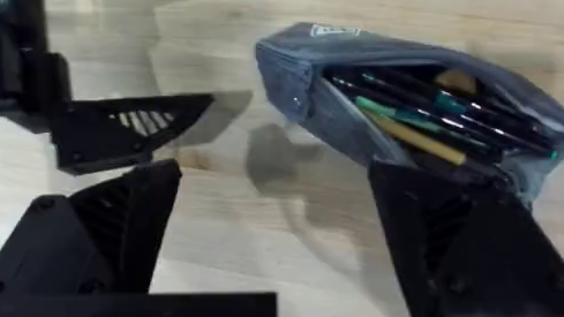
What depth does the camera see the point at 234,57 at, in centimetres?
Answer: I'd estimate 37.7 cm.
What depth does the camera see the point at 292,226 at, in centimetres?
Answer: I'd estimate 38.1 cm.
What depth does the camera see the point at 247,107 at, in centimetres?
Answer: I'd estimate 37.9 cm.
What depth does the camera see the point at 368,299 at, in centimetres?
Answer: I'd estimate 37.5 cm.
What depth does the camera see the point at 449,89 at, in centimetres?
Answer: I'd estimate 30.5 cm.
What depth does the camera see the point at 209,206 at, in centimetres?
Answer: I'd estimate 39.4 cm.
